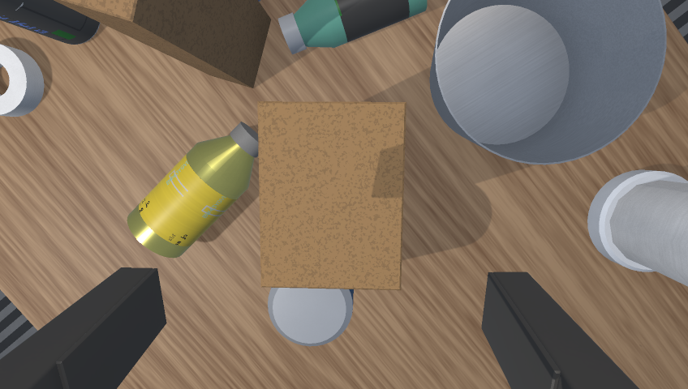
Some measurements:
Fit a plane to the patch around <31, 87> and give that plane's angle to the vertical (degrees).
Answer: 0
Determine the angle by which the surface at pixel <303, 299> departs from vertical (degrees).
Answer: 90
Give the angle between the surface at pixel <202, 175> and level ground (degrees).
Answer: 1
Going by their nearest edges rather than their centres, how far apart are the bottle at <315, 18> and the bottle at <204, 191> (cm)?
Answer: 7.1
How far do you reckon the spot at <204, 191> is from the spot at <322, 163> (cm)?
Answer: 17.8
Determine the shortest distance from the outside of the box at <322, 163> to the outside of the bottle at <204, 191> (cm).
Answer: 3.6
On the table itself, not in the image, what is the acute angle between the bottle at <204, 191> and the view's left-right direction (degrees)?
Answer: 44
